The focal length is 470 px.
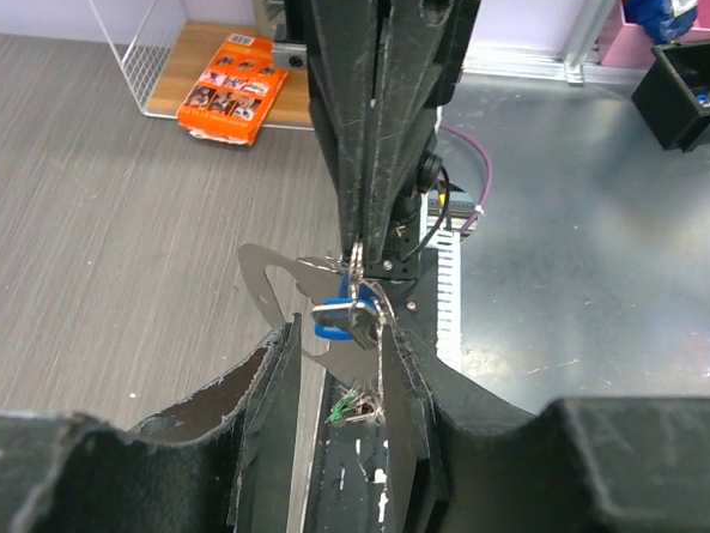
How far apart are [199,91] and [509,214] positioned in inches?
16.88

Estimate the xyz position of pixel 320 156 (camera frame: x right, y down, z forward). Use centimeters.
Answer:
(-4.5, -14.3, 61.7)

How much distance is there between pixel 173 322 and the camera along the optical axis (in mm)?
504

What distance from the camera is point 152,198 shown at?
1.907ft

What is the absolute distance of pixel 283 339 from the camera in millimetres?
122

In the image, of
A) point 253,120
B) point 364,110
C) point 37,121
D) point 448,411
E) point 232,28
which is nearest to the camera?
point 448,411

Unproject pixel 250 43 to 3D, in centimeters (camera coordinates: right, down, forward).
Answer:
(-14.7, -31.4, 66.6)

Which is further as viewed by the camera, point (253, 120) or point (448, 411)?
point (253, 120)

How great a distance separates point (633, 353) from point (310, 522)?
37.0cm

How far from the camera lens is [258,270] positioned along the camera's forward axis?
0.530 m

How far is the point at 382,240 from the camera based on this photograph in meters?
0.161

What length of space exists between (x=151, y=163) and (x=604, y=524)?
2.162 feet

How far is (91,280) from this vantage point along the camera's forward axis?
527mm

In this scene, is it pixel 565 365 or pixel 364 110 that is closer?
pixel 364 110

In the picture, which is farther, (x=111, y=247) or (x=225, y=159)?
(x=225, y=159)

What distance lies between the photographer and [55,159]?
2.001ft

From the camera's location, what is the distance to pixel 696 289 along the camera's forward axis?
52.7 cm

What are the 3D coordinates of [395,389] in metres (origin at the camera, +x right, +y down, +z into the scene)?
(0.010, 0.030, 0.114)

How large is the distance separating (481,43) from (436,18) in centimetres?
64.6

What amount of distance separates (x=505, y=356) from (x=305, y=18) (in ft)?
1.376

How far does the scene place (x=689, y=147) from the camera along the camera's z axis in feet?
2.003

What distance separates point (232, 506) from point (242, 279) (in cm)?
48.3

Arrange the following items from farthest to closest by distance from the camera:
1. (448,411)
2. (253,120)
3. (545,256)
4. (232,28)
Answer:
(232,28), (253,120), (545,256), (448,411)
